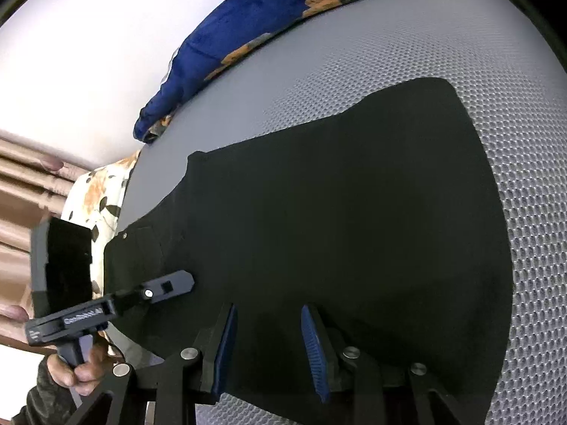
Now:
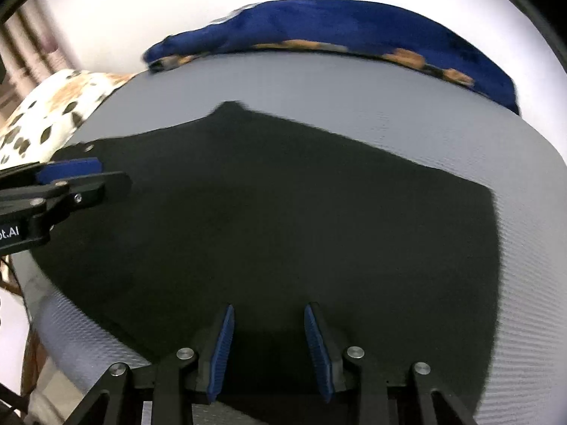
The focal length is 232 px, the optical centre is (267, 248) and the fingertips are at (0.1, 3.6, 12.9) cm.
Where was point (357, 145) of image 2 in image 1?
[297, 129]
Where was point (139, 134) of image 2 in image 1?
[154, 208]
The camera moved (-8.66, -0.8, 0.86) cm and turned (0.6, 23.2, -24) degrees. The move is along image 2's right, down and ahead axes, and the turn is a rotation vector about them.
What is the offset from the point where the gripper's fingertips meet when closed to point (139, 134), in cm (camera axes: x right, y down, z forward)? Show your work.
Match in image 1: (154, 208)
Lens distortion: too large to triangulate
Depth by eye ≈ 23.6 cm
Right of the camera ≈ -16.3 cm
Down from the camera ≈ -14.6 cm
From the fingertips = (right, down, depth) − fingertips = (-16.3, -14.6, 23.6) − (0.1, 3.6, 12.9) = (-16.4, -18.2, 10.7) cm
Is that point where the fingertips would close? no
